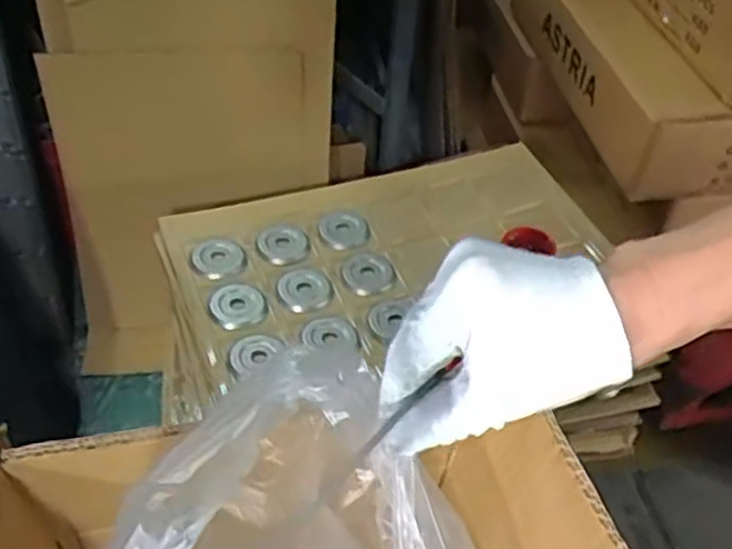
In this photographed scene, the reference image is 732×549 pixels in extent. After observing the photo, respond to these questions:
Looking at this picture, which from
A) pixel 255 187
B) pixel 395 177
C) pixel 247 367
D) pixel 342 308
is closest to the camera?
pixel 247 367

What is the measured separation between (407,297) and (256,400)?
0.960 metres

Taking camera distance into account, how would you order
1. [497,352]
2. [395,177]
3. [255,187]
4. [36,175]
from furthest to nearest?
[255,187]
[36,175]
[395,177]
[497,352]

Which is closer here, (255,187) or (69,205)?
(69,205)

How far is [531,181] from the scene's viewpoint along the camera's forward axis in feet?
4.641

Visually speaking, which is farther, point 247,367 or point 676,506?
point 676,506

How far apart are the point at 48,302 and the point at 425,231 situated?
0.892 m

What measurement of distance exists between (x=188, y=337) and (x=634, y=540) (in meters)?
0.933

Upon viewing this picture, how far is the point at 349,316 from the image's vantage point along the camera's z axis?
47.49 inches

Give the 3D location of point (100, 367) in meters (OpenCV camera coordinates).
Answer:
(-0.619, 0.217, 1.796)

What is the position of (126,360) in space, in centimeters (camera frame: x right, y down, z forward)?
(-56.6, 20.3, 181.7)

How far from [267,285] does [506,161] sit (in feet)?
1.694

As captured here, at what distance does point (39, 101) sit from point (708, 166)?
1309 mm

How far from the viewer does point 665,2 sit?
1.430 meters

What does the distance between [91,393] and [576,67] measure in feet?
3.963

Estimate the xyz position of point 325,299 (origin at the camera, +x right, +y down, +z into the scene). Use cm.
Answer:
(-6.3, 3.9, 120.1)

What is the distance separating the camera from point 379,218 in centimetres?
131.3

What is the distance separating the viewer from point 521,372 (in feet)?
1.024

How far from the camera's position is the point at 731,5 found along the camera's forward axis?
122.1 cm

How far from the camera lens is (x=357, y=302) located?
1.213 m

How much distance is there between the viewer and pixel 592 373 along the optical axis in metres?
0.315

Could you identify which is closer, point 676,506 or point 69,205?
point 676,506

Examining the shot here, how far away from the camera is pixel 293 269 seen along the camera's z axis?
124.6 centimetres
